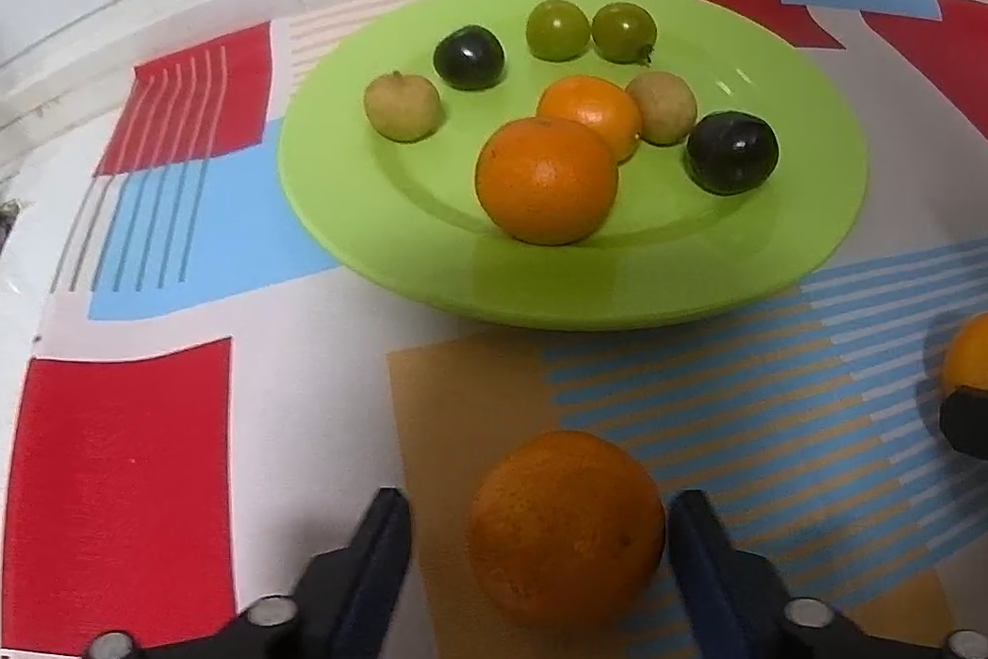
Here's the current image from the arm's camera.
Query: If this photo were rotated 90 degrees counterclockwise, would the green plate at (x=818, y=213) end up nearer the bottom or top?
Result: top
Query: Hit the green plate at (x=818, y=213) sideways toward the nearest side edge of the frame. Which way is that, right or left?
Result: right
